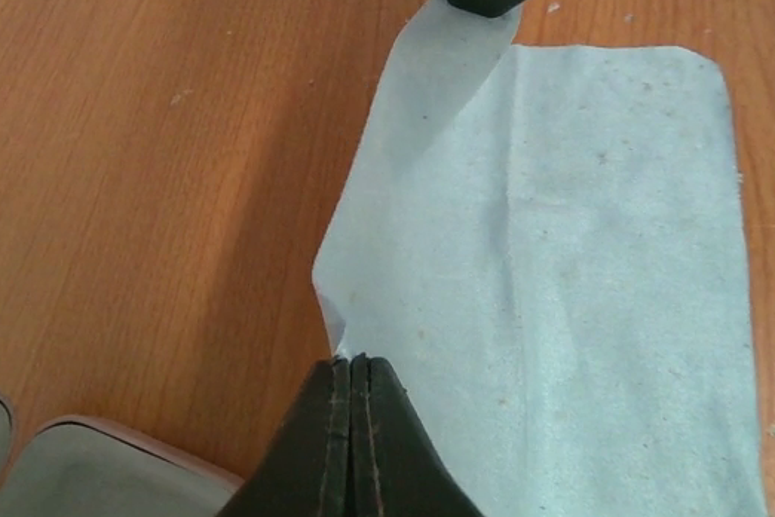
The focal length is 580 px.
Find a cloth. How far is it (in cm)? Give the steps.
Location: (532, 248)
Endpoints: (317, 288), (745, 252)
Apparent size = sqrt((745 - 317)**2 + (288 - 252)**2) = 430 px
Real size ~ 11.1 cm
Distance = focal length * real size / apparent size = 580 * 11.1 / 430 = 15.0 cm
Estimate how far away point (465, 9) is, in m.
0.15
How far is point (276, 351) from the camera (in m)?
0.16
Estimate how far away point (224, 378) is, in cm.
15.9
